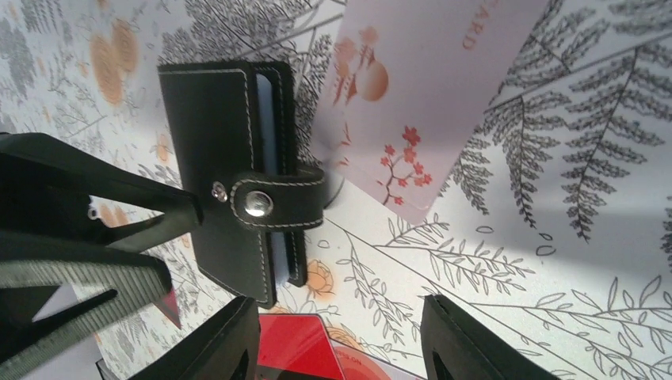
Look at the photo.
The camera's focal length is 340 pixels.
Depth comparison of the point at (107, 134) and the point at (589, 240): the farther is the point at (107, 134).
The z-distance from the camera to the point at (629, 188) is 8 cm.
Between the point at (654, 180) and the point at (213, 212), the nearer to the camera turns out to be the point at (654, 180).
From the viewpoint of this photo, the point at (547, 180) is 9 cm away.
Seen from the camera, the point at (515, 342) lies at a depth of 11 cm.
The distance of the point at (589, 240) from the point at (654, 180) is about 2 cm.
